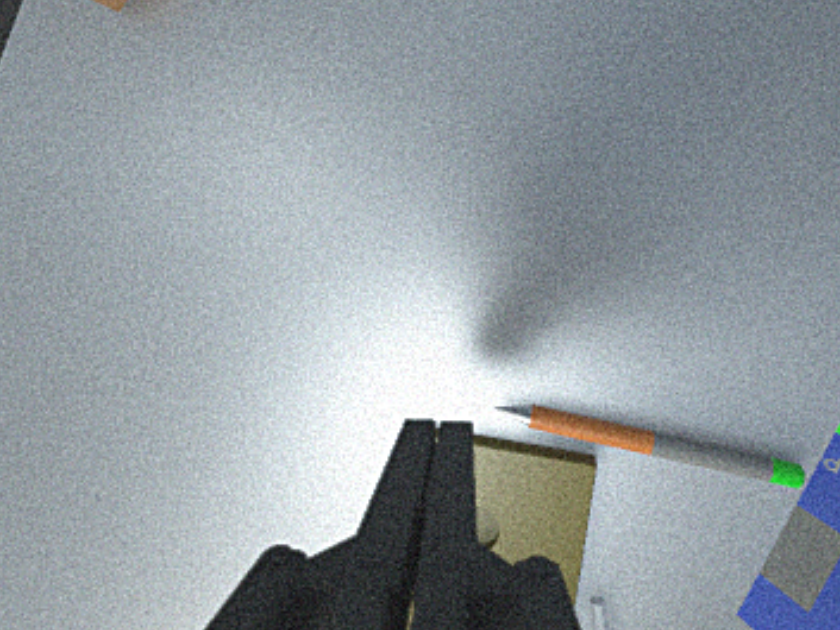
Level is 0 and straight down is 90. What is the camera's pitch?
74°.
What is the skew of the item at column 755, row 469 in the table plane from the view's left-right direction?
10°.
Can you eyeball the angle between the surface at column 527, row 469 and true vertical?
90°.
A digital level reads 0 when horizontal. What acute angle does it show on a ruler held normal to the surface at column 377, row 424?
90°.
